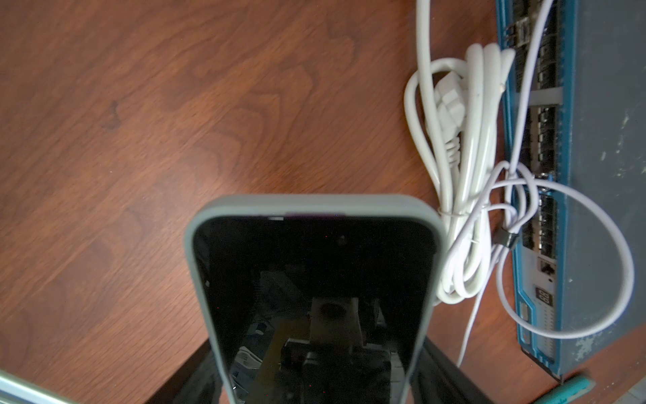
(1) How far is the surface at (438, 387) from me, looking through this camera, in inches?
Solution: Roughly 2.7 inches
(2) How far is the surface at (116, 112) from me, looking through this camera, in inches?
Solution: Roughly 4.7 inches
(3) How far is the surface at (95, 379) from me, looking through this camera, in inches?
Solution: Roughly 6.5 inches
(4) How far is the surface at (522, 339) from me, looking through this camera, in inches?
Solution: Roughly 10.6 inches
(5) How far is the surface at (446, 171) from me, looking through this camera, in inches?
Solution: Roughly 6.1 inches
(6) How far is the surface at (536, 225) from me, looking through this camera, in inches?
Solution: Roughly 7.6 inches
